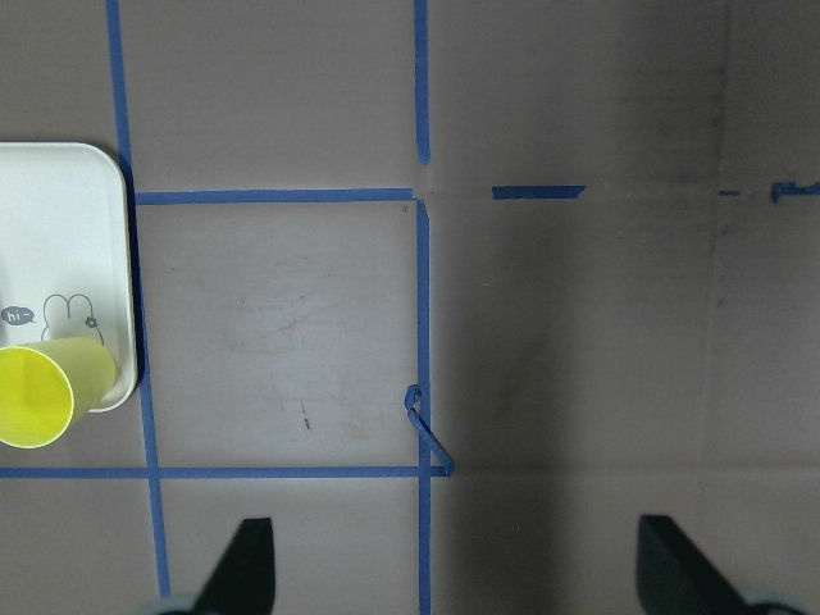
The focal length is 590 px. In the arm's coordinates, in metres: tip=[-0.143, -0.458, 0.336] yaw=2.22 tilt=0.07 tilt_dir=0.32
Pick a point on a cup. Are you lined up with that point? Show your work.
Cup: pixel (39, 402)
Where the gripper would land: (437, 310)
Gap right in the picture ≈ -0.319 m
Gap up in the picture ≈ -0.068 m
Picture right, in the arm's axes = (cos(yaw), sin(yaw)) = (cos(2.22), sin(2.22)) = (-0.605, 0.797)
Picture up, in the arm's axes = (-sin(yaw), cos(yaw)) = (-0.797, -0.605)
Move = gap right × picture right + gap up × picture up = -0.319 × (-0.605, 0.797) + (-0.068) × (-0.797, -0.605) = (0.247, -0.213) m
New position = tip + move = (-0.143, -0.458) + (0.247, -0.213) = (0.104, -0.671) m
Length of the move = √(0.247² + (-0.213)²) = 0.326 m
Lined up (within 0.02 m)? 0.326 ≥ 0.02, so no
